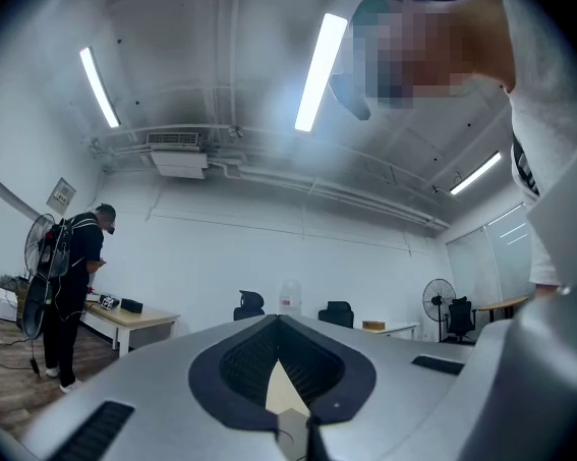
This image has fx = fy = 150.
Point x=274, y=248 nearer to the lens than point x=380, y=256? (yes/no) Yes
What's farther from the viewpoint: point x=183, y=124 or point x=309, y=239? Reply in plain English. I think point x=309, y=239.
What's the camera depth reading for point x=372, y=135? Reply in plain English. Depth: 2.42 m.
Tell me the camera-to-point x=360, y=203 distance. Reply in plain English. It's 2.57 m away.
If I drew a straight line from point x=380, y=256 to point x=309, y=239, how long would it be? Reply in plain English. Close to 1.43 m.
